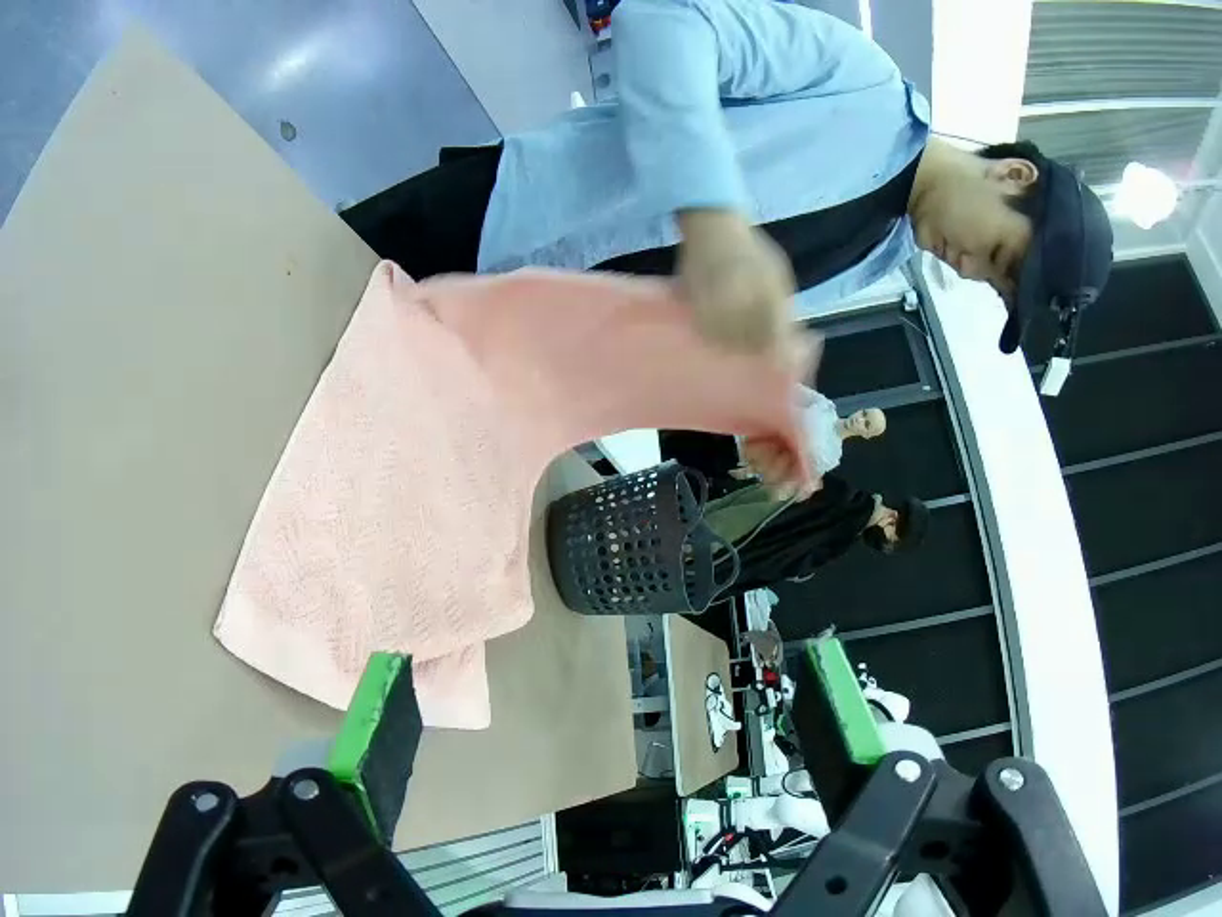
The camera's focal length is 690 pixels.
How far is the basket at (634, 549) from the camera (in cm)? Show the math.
Physical span ≈ 20.9 cm
Opposite edges: (620, 476), (658, 614)
Span in pixels = sqrt((658 - 620)^2 + (614 - 476)^2) = 143 px
Distance = focal length * physical span / span in pixels = 690 * 20.9 / 143 = 100.8 cm
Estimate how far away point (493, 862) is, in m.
0.931
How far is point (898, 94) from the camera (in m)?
0.732
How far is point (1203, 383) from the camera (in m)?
3.913
